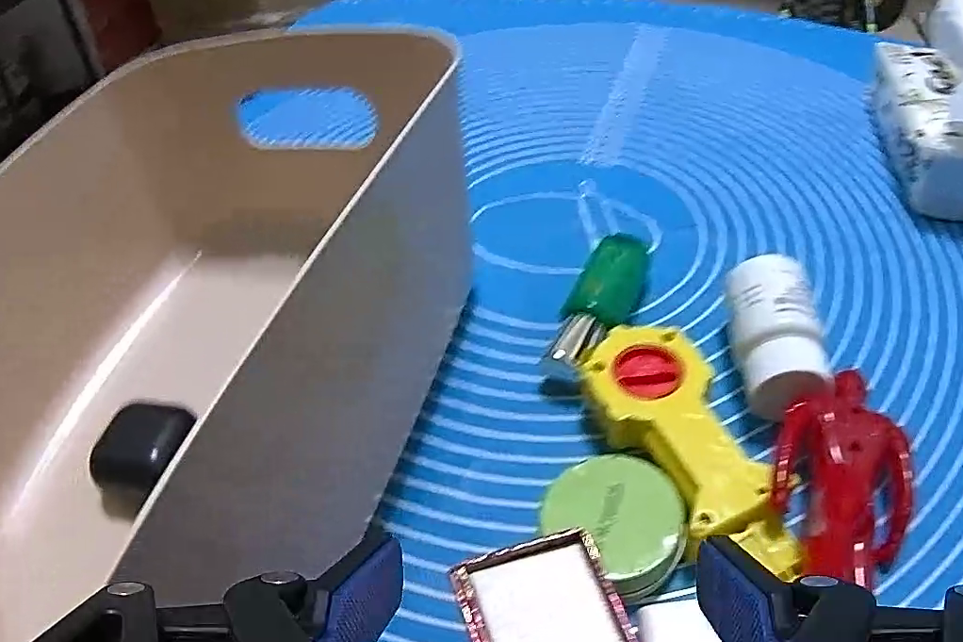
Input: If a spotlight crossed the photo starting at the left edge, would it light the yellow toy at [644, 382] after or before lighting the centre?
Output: After.
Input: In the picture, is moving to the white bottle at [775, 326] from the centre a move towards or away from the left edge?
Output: Away from.
